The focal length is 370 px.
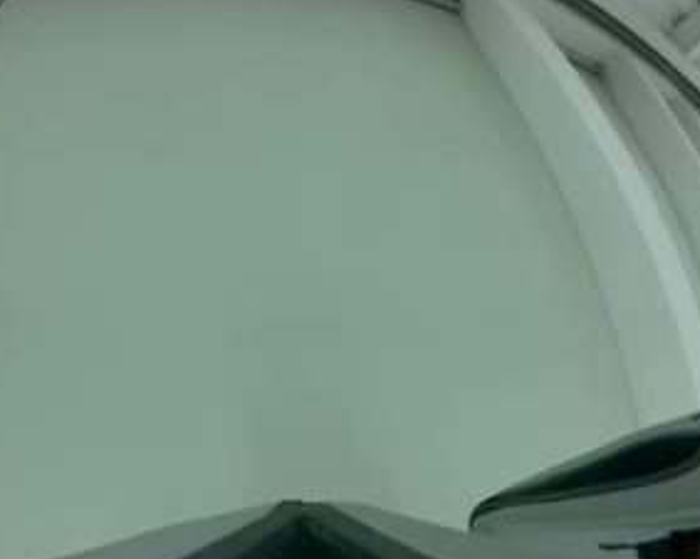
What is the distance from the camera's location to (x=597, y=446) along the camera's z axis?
2.323 feet

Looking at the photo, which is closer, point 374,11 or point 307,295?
point 307,295

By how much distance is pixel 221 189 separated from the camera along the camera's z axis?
2.000 feet

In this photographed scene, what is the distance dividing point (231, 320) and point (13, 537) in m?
0.425

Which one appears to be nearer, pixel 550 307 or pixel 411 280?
pixel 411 280

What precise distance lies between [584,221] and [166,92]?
1087mm

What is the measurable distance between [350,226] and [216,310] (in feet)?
0.940

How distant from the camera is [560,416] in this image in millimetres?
694

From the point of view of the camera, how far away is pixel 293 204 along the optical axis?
25.62 inches

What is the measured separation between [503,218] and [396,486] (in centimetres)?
64.6

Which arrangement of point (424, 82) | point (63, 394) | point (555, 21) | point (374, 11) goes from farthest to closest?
point (555, 21) → point (374, 11) → point (424, 82) → point (63, 394)

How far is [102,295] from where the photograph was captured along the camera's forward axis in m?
0.464

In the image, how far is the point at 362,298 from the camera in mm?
623

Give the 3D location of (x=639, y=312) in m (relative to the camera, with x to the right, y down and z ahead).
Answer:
(0.740, 0.067, 0.844)

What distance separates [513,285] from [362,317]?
0.380 m

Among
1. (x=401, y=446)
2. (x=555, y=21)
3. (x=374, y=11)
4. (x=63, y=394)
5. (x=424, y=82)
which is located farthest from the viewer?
(x=555, y=21)

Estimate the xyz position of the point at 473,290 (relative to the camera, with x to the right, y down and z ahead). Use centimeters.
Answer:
(24.4, 1.9, 73.0)

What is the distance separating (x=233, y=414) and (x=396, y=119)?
2.434ft

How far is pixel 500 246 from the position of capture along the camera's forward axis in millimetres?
824

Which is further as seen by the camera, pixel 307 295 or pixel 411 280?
pixel 411 280

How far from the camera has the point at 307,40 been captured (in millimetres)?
894

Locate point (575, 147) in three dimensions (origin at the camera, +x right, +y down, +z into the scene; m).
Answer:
(0.659, -0.395, 1.015)

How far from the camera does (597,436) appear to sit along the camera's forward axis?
0.720 m
